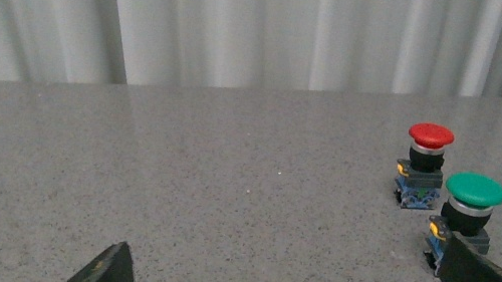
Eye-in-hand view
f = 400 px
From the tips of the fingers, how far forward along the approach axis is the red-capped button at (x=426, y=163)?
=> 24 cm.
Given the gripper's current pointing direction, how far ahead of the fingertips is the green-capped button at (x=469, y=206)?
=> 15 cm.
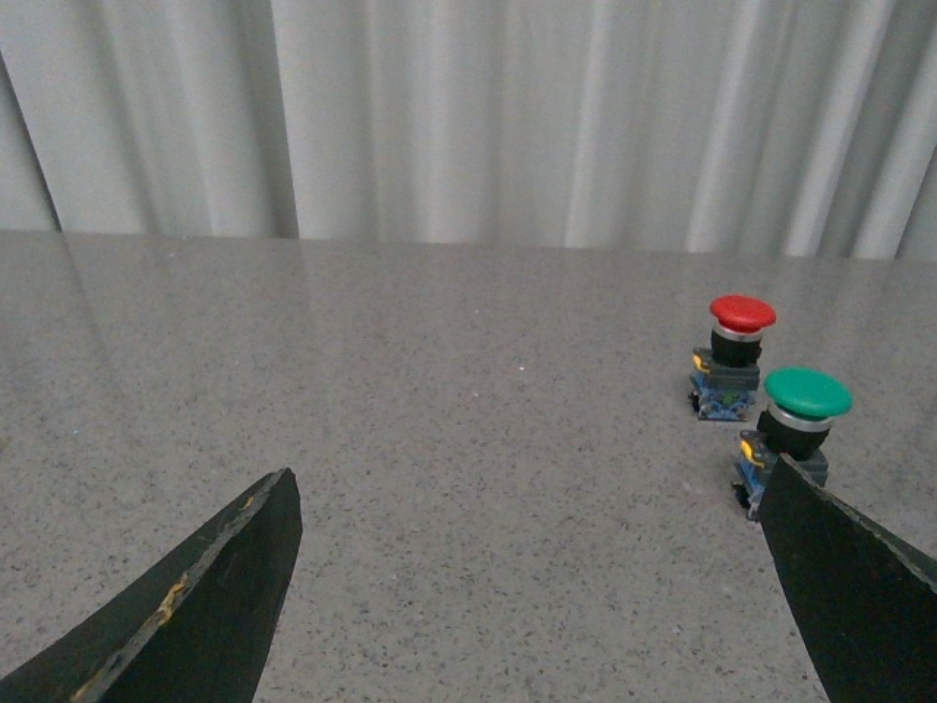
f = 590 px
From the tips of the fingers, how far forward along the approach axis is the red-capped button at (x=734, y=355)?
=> 24 cm.
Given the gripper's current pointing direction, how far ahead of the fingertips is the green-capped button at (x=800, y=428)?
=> 14 cm.
